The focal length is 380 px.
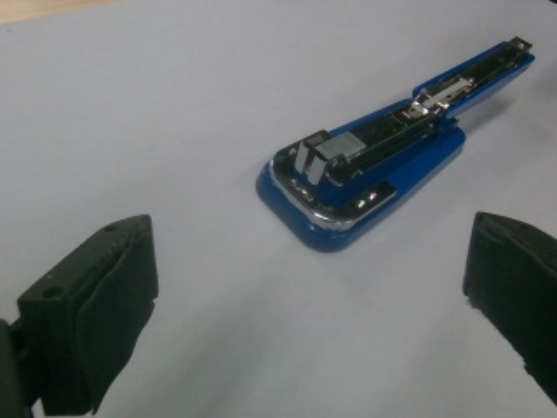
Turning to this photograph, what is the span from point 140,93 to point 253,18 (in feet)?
0.43

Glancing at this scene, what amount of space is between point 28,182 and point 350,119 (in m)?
0.18

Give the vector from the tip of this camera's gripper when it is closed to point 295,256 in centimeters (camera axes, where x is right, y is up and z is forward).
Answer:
(-0.1, -1.4, 6.0)

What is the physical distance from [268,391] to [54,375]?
8.9 cm

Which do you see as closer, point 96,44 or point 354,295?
point 354,295

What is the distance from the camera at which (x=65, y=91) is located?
0.22 m

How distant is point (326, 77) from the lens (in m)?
0.27

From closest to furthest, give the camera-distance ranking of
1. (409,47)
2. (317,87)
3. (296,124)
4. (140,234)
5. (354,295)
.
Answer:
(140,234)
(354,295)
(296,124)
(317,87)
(409,47)

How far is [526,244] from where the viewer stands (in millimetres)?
76

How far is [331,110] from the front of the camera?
245 mm

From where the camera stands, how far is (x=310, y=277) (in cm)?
16.8

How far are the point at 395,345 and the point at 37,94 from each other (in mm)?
229

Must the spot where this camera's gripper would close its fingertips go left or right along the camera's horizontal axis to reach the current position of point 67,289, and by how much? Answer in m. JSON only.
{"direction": "left", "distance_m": 0.044}

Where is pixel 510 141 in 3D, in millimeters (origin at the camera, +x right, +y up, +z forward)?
(156, 45, 255)

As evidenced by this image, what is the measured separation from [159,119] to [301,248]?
0.11 m

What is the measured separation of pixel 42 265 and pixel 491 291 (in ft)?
0.52

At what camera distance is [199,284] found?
0.16 meters

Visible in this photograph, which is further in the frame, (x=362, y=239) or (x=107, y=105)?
(x=107, y=105)

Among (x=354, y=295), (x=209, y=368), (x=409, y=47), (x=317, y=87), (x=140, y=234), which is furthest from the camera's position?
(x=409, y=47)

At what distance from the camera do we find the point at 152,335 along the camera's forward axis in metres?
0.14

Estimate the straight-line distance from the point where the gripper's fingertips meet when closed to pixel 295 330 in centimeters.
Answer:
5.6

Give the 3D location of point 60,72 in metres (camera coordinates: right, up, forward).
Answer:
(-0.133, 0.083, 0.227)

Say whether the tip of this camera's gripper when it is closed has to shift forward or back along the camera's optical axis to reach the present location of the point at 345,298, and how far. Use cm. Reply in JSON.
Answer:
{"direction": "forward", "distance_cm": 5.1}

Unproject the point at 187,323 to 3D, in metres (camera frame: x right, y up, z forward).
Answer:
(-0.036, -0.045, 0.147)

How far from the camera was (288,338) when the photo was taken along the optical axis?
0.491ft

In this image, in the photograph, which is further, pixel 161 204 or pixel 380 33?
pixel 380 33

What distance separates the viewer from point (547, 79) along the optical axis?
31.8cm
